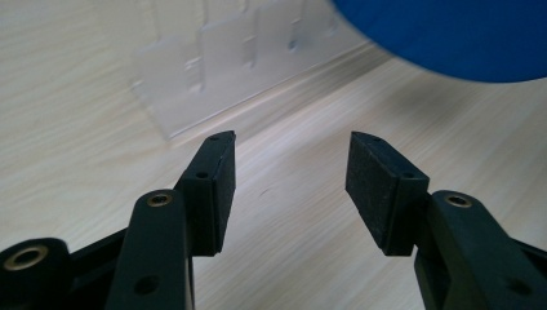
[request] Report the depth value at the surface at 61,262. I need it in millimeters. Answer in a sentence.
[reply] The surface at 61,262 is at a depth of 55 mm.
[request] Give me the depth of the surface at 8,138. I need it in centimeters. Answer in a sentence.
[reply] The estimated depth of the surface at 8,138 from the camera is 19 cm.
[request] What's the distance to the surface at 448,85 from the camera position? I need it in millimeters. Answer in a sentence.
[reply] The distance between the lens and the surface at 448,85 is 236 mm.
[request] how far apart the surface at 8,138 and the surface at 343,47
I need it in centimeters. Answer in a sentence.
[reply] The distance separating the surface at 8,138 and the surface at 343,47 is roughly 26 cm.
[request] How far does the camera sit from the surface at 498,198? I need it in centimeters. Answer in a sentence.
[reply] The surface at 498,198 is at a depth of 18 cm.
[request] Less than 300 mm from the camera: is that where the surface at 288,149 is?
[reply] yes
